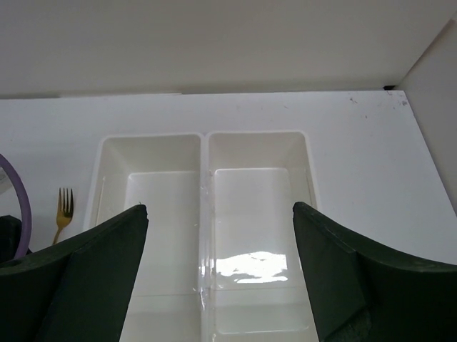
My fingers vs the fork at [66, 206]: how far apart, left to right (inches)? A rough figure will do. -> Left 10 in
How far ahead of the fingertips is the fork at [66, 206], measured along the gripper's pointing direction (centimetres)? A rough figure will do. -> 15 cm
